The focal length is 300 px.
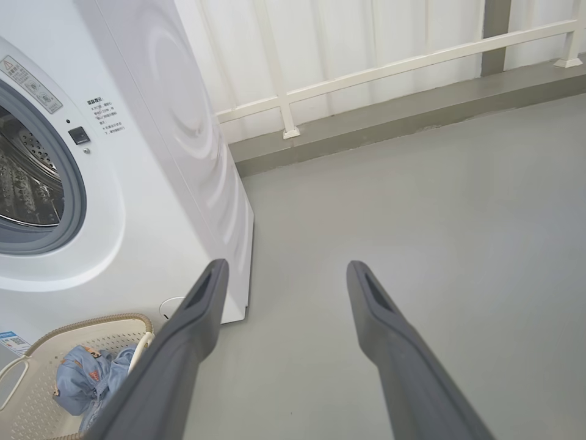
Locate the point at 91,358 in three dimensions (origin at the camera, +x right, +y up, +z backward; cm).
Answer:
(-34.9, -24.1, -50.6)

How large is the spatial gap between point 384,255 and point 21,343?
829 mm

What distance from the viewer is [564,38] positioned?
1.067 metres

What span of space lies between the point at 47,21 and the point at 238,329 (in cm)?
56.8

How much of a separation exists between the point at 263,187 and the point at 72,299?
686 millimetres

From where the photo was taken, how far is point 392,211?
2.639ft

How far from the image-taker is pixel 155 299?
56.1 centimetres

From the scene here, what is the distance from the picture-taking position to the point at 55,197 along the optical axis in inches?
24.52

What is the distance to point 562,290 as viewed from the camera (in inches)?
20.45

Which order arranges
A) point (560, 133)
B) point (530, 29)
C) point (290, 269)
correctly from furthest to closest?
point (530, 29), point (560, 133), point (290, 269)

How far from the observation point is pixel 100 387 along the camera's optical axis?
0.501 m

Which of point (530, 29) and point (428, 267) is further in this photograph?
point (530, 29)

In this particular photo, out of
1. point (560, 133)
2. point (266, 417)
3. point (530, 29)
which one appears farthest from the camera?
point (530, 29)

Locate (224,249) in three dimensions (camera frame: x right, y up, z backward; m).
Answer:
(-0.135, -0.058, -0.595)

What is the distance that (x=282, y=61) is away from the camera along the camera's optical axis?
3.631 feet

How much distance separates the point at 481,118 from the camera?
1086 millimetres

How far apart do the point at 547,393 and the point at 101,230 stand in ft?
2.280

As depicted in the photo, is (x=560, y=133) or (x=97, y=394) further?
(x=560, y=133)

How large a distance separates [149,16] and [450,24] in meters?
1.002

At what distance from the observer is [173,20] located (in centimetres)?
56.5

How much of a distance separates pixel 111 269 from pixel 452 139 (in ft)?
3.437

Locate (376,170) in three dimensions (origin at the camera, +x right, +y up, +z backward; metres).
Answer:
(0.270, 0.159, -0.995)

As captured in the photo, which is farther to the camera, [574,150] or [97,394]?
[574,150]
